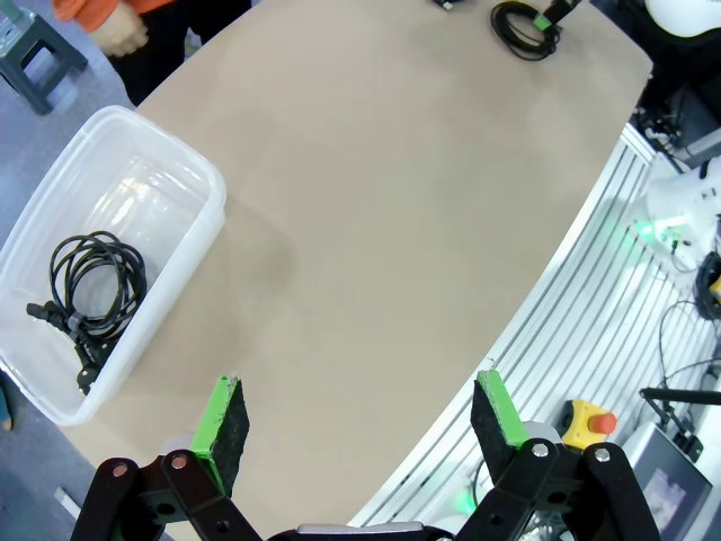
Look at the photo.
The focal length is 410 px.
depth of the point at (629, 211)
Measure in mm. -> 715 millimetres
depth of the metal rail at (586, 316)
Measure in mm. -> 677 millimetres
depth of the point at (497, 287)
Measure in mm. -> 515 millimetres
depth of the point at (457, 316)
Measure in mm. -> 505 millimetres
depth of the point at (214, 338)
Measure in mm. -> 474 millimetres
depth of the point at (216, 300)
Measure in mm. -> 480 millimetres
